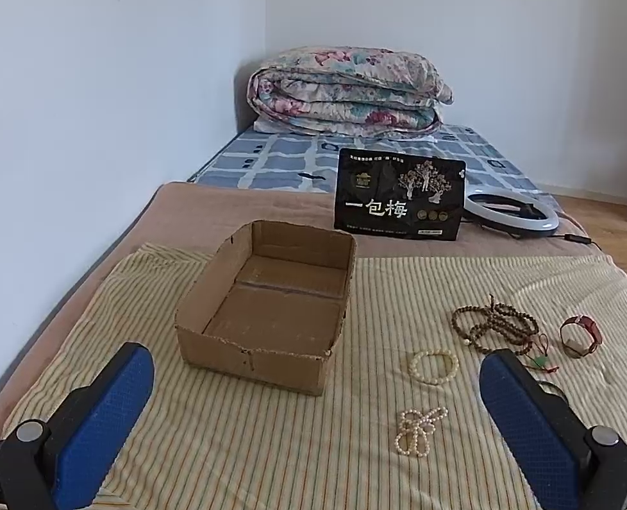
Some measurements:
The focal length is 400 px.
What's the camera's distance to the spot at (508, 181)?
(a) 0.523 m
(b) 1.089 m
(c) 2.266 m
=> (b)
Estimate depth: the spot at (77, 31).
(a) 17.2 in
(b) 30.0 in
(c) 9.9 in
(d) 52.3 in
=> (a)
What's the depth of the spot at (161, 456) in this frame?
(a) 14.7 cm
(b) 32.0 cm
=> (b)
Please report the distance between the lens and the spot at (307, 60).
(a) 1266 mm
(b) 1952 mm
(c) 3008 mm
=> (a)
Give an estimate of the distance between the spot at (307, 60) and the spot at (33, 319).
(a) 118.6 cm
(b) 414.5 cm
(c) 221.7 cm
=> (a)
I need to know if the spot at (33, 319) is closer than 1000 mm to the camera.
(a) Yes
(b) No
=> (a)
